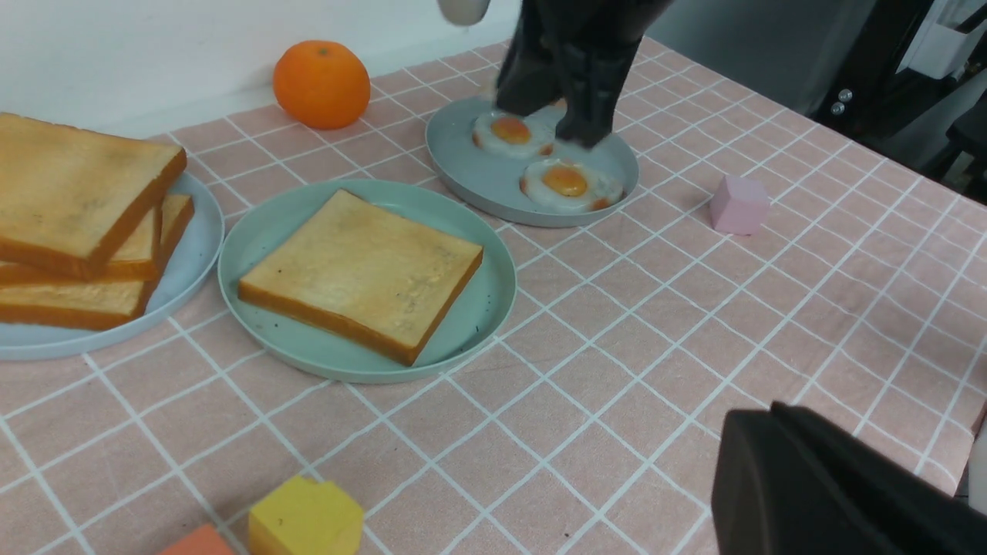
For someone being photographed and looking back at this camera, is the plate located at (x=310, y=349) on their left or right?
right
If a waterline drawn on the image rose steadily from its bottom edge, which of the yellow block located at (x=306, y=519) or the toast located at (x=365, y=276) would it reach last?
the toast
Would the plate located at (x=310, y=349) be cut away before the middle if you cropped the photo bit by bit from its right side?
no
If the robot was trying to centre the yellow block located at (x=306, y=519), did its aim overshoot to the left?
no
In a smallest-to-largest lineup, would putting the pale purple block located at (x=738, y=205) after the toast located at (x=365, y=276) be a mistake?
yes
If the toast located at (x=365, y=276) were stacked directly on top of the pale purple block located at (x=738, y=205), which way would the toast located at (x=365, y=276) have to shift sideways in the image: left or right?
right
